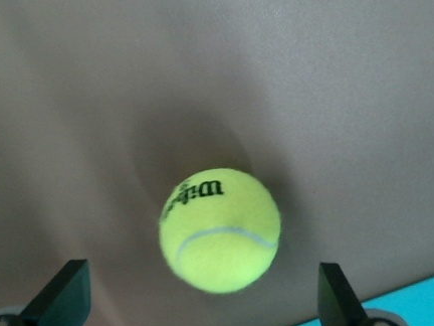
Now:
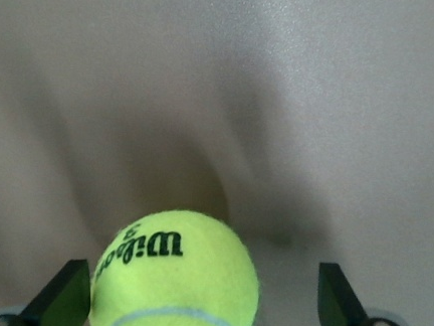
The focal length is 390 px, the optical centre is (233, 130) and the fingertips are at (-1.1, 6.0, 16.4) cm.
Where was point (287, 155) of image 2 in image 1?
[292, 121]
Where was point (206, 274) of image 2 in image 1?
[241, 205]
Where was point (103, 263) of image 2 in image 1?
[168, 208]
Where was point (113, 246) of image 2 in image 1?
[172, 196]
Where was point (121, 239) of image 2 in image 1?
[177, 191]
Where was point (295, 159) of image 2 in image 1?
[299, 124]
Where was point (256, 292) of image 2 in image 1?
[278, 219]
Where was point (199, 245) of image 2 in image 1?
[234, 187]
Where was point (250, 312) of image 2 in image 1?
[276, 232]
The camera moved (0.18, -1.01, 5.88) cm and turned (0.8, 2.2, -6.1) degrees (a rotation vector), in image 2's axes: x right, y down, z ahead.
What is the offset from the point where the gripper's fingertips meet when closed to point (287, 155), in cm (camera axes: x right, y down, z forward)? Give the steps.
Match in image 1: (292, 121)
Lens distortion: small
With the camera's turn undone = (292, 121) rotated by (-0.8, -2.2, 6.1) degrees = (277, 132)
Parallax in y = 132 - 155 = -23 px
Pixels from centre = 132 - 130 = 2 px
Depth = (focal length * move down - pixels from centre * move ahead) / parallax = (390 * (-1.01) - 2 * 5.88) / (-23) = (-393.9 - 11.76) / (-23) = -405.66 / (-23) = 17.6 cm
Right of the camera = (x - centre x) * depth / focal length = (287 - 233) * 17.6 / 390 = 2.4 cm
Down from the camera = (y - centre y) * depth / focal length = (155 - 130) * 17.6 / 390 = 1.1 cm
Offset = (right, down, depth) - fingertips = (2.4, 1.1, 17.6) - (-1.1, 6.0, 16.4) = (3.5, -4.9, 1.2) cm
Between the fingers? no
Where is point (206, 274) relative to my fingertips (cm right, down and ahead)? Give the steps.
Match in image 1: (241, 205)
Lens distortion: small
With the camera's turn undone = (241, 205) rotated by (-0.8, -2.2, 6.1) degrees = (218, 210)
Parallax in y = 210 - 274 = -64 px
Pixels from centre = 210 - 130 = 80 px
Depth = (focal length * move down - pixels from centre * move ahead) / parallax = (390 * (-1.01) - 80 * 5.88) / (-64) = (-393.9 - 470.4) / (-64) = -864.3 / (-64) = 13.5 cm
Right of the camera = (x - centre x) * depth / focal length = (206 - 233) * 13.5 / 390 = -0.9 cm
Down from the camera = (y - centre y) * depth / focal length = (274 - 130) * 13.5 / 390 = 5.0 cm
Offset = (right, down, depth) - fingertips = (-0.9, 5.0, 13.5) - (-1.1, 6.0, 16.4) = (0.2, -1.0, -2.9) cm
Between the fingers? maybe
